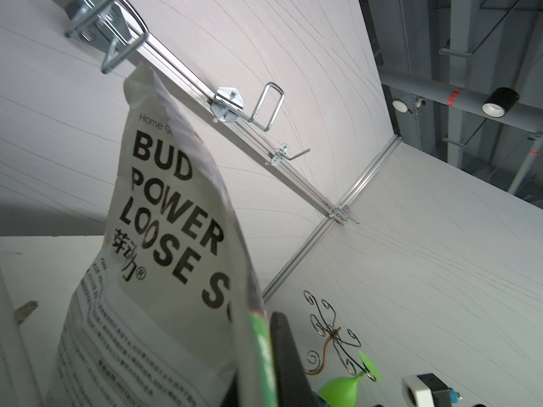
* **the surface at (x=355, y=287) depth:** 0.835 meters
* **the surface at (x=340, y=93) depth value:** 0.613 meters
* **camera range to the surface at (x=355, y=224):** 0.906 meters
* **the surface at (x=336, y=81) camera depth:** 0.582 meters
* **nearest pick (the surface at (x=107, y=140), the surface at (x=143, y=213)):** the surface at (x=143, y=213)
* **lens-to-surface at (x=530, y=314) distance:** 0.587 meters
